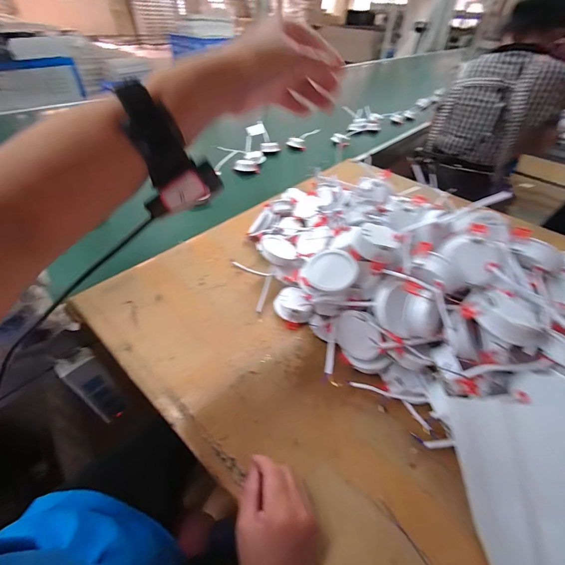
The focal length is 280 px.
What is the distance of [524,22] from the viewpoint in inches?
38.17

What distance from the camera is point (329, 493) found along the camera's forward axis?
32.9cm

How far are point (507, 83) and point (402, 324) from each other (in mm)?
1105

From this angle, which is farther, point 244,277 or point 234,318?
point 244,277

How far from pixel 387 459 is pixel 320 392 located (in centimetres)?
11.1

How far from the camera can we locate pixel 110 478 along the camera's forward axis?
0.496 meters

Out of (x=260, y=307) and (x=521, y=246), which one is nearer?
(x=521, y=246)

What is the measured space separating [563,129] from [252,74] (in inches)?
69.19

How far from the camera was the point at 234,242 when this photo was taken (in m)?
0.630

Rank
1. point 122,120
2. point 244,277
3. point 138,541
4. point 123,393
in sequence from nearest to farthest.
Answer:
1. point 122,120
2. point 138,541
3. point 244,277
4. point 123,393

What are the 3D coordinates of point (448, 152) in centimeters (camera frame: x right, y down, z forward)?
(65.6, -51.0, 110.9)

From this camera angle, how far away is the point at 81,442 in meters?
0.944

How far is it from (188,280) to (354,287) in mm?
318

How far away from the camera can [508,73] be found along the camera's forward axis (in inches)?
37.17

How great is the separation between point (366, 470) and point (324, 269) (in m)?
0.262

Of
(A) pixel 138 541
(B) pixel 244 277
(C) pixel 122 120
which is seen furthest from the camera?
(B) pixel 244 277

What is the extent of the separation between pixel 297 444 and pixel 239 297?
26.4 centimetres

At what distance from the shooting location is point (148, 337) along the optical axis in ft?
1.475

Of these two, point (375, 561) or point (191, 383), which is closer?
point (375, 561)

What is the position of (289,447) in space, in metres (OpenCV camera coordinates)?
(0.009, 0.208, 0.354)

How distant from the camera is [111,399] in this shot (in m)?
0.611

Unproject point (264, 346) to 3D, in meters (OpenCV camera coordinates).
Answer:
(-0.029, 0.104, 0.455)

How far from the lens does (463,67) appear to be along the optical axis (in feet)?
3.377
